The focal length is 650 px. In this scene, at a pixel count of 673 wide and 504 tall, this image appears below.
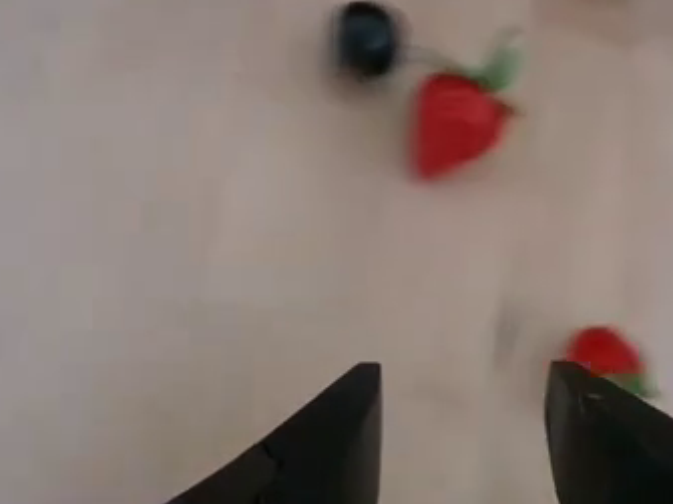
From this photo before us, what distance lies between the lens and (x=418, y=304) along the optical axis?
21.3 cm

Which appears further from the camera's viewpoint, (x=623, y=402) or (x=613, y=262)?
(x=613, y=262)

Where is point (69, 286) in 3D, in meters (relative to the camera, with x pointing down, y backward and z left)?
(0.010, -0.192, 0.076)

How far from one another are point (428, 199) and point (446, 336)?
0.047m

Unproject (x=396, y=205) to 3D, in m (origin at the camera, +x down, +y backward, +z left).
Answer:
(-0.015, -0.221, -0.021)

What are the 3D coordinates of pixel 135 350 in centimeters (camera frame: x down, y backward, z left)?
(2.9, -19.1, 5.7)

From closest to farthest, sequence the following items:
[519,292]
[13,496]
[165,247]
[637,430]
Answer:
[637,430]
[13,496]
[165,247]
[519,292]

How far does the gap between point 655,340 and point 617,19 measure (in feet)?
0.438

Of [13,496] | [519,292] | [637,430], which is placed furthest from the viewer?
[519,292]

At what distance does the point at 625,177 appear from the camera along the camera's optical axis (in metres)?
0.244

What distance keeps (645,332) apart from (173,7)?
0.654ft

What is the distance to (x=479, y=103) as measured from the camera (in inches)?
8.14

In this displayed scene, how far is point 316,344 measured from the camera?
0.664ft

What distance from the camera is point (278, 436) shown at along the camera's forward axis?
0.248ft

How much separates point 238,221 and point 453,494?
109 mm

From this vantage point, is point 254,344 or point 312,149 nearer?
point 254,344

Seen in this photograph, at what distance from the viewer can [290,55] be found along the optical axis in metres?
0.227

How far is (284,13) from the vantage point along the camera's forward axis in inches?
9.09

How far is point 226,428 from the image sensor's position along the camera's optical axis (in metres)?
0.190

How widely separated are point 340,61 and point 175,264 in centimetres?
9.1

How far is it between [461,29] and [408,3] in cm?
2.2

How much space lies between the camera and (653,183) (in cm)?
24.6
